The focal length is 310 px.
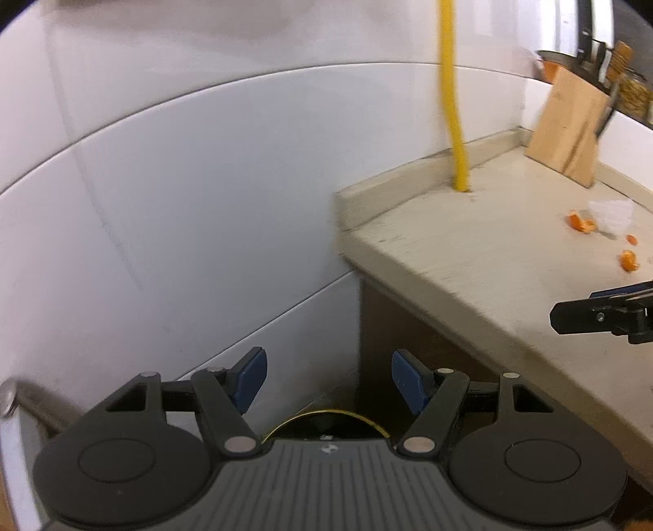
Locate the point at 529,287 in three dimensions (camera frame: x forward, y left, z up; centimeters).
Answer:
(23.8, -18.8, -0.3)

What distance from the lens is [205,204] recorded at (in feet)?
0.725

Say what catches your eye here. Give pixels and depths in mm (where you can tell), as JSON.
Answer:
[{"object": "tissue", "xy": [610, 213]}, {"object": "bin", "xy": [327, 425], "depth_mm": 465}, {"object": "peels", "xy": [582, 223], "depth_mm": 288}, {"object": "metal bar", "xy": [29, 404]}]

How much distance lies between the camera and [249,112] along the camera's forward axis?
0.202 metres

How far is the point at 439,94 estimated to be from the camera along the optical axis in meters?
0.319

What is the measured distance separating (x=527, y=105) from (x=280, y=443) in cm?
76.8

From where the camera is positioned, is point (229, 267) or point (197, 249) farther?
point (229, 267)

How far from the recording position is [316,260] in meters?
0.336

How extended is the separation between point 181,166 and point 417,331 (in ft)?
0.968

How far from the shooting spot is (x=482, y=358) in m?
0.266

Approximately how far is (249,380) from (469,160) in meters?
0.461

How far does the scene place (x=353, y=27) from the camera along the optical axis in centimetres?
20.3

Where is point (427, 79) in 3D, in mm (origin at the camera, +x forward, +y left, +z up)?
(293, -120, 246)

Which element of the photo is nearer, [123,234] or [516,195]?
[123,234]

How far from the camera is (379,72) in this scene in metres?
0.250

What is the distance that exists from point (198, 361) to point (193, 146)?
0.214m

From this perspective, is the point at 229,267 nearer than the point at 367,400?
Yes

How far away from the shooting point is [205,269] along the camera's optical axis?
0.250m
